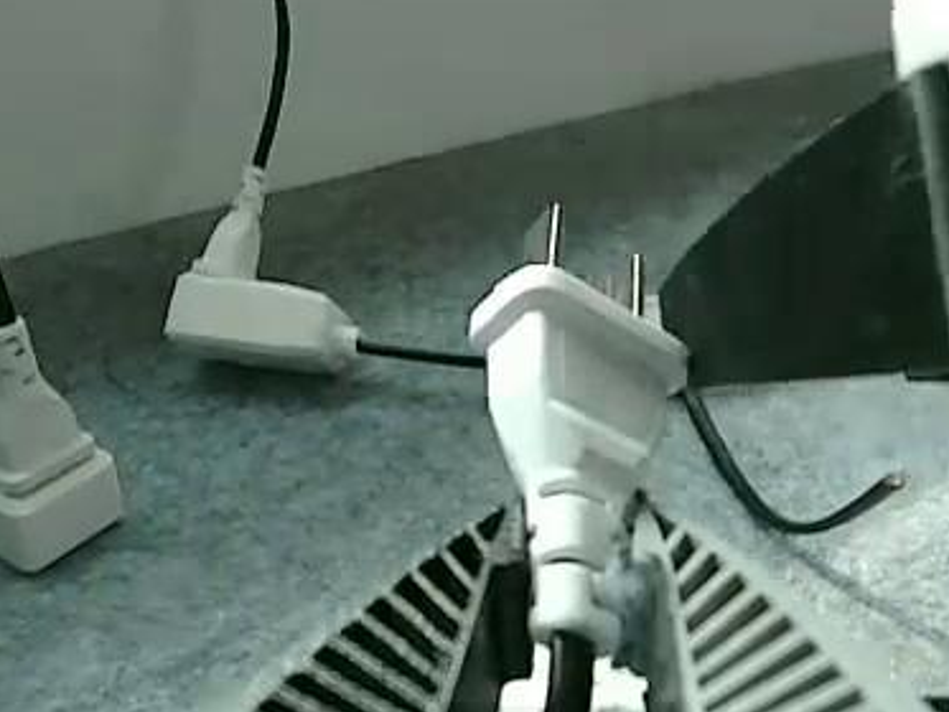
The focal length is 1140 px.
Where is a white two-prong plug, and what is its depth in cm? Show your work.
Position in the image: (568, 369)
Edges: (502, 445), (666, 409)
Size in pixels = sqrt((666 - 502)^2 + (445 - 409)^2) = 168 px
Physical size: about 1.9 cm
Depth = focal length * physical size / size in pixels = 1140 * 1.9 / 168 = 12.9 cm
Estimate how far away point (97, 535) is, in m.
0.296
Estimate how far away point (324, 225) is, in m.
0.444
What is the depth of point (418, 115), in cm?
49.3
